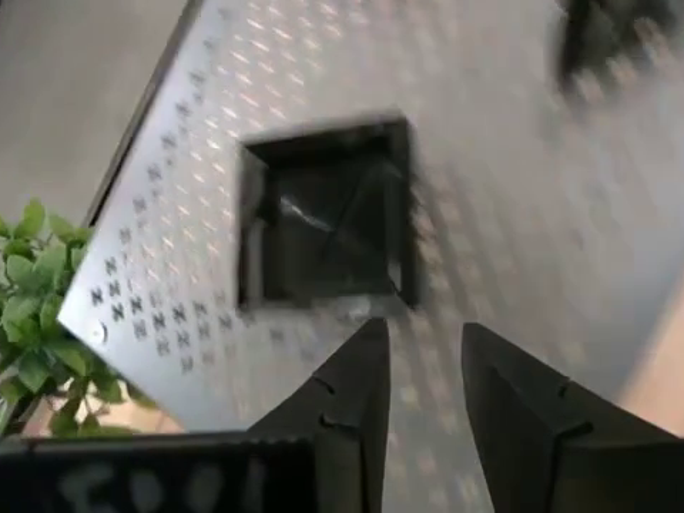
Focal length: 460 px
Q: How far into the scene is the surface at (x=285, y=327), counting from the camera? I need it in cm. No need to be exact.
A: 18cm or so.
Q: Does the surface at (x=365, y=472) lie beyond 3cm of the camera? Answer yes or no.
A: Yes.
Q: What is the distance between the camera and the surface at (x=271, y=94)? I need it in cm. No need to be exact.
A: Depth: 20cm.
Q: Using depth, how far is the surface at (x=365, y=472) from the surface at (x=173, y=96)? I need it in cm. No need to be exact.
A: 21cm or so.
